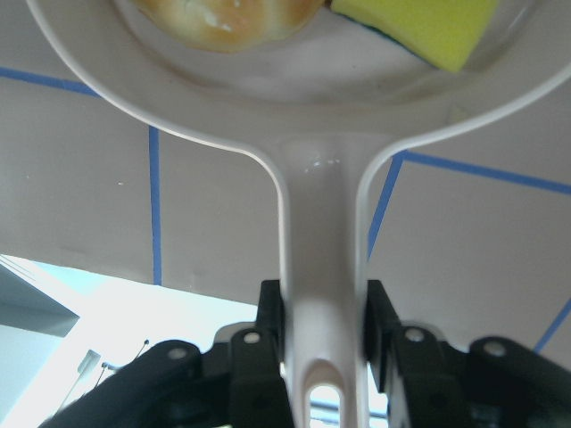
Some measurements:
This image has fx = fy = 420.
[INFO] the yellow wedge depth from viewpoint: 0.17 m
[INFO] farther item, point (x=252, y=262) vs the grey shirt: Can't see any grey shirt
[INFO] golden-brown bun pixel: (x=223, y=13)
